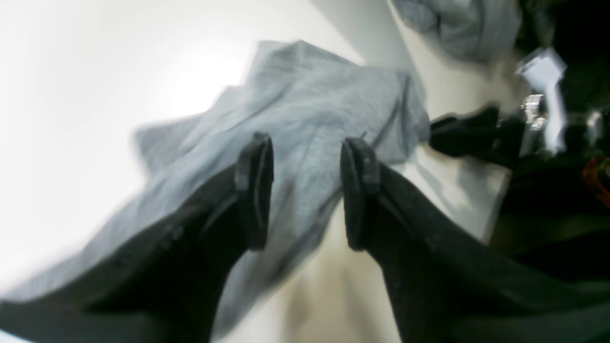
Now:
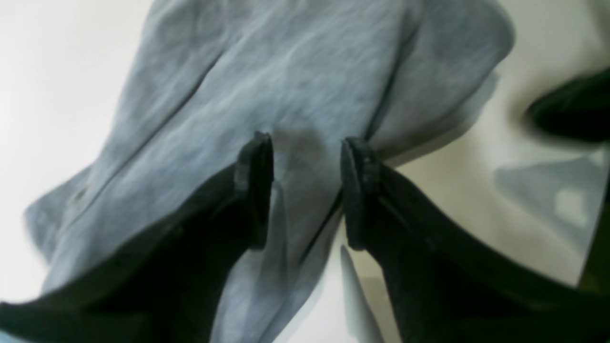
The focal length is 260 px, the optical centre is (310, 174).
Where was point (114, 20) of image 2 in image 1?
[220, 33]
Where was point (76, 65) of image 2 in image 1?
[189, 49]
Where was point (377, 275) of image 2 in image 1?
hidden
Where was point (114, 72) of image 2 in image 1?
[214, 62]
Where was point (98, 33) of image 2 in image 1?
[208, 37]
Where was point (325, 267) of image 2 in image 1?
[330, 212]
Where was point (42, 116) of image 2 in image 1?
[158, 71]
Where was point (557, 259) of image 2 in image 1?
hidden
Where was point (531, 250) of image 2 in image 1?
hidden
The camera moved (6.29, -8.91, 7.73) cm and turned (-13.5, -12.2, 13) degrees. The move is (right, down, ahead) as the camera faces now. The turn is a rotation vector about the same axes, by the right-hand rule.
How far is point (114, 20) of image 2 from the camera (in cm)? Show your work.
Match in image 1: (220, 33)
Lens distortion: small
With the camera's turn undone = (220, 33) rotated by (13.5, 12.2, -13) degrees = (230, -24)
Shift in x = 230 - 114 = 116 px
Pixels from centre = 230 - 310 = -80 px
Depth = (focal length * move right - pixels from centre * move ahead) / shift = (260 * 6.29 - (-80) * 7.73) / 116 = (1635.4 - (-618.4)) / 116 = 2253.8 / 116 = 19.4 cm
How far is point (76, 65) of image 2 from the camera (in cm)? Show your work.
Match in image 1: (189, 49)
Lens distortion: small
With the camera's turn undone = (189, 49) rotated by (13.5, 12.2, -13) degrees = (207, 7)
Shift in x = 207 - 76 = 131 px
Pixels from centre = 207 - 310 = -103 px
Depth = (focal length * move right - pixels from centre * move ahead) / shift = (260 * 6.29 - (-103) * 7.73) / 131 = (1635.4 - (-796.19)) / 131 = 2431.59 / 131 = 18.6 cm
